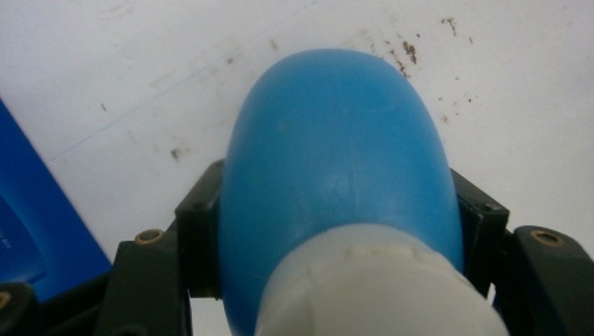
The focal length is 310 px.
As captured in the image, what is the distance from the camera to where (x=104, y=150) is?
0.213 m

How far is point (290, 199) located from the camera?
2.79 inches

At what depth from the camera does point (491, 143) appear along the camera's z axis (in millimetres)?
224

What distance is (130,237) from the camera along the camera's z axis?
0.731 ft

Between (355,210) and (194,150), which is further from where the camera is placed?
(194,150)

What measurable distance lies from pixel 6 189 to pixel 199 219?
176 millimetres

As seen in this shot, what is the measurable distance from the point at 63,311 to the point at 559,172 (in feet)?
0.983

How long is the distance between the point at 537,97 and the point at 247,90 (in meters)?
0.211

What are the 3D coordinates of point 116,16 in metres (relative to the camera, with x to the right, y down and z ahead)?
(-0.121, -0.102, 0.202)

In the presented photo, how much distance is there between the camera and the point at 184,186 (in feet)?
0.721

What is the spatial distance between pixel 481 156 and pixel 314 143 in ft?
0.657

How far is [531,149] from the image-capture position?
0.741 ft

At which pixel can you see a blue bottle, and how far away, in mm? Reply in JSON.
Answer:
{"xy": [336, 161], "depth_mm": 73}

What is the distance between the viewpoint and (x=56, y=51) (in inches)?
8.00

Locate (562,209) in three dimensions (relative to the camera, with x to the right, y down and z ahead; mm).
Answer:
(205, 32, 233)

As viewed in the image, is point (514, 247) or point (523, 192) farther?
point (523, 192)

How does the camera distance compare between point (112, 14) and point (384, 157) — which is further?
point (112, 14)

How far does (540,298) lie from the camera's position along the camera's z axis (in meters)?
0.059
